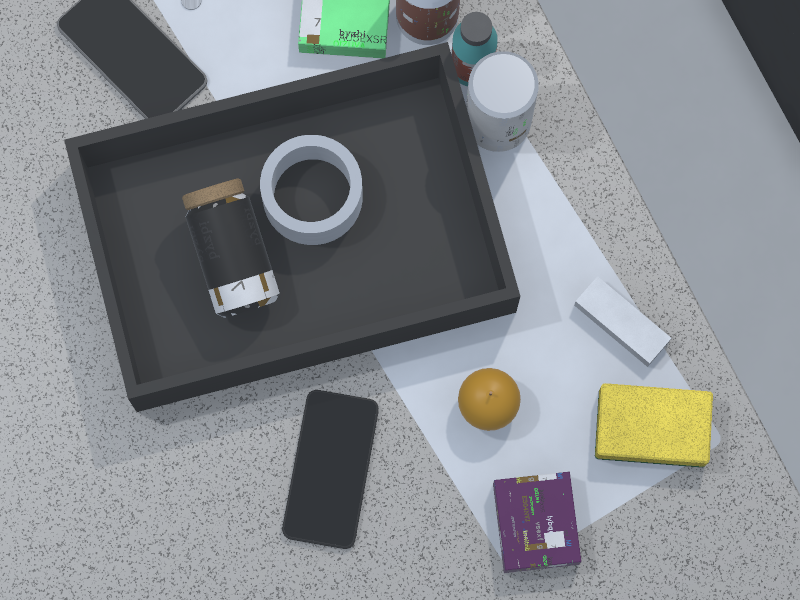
Prompt: Give your best guess for how wide the can is. Use a full sentence.
Response: In reality, the can is 0.06 meters wide.

Prompt: Give me the width of the box seen at (536,522), please. Use a full sentence.
Response: The box seen at (536,522) is approximately 0.07 meters in width.

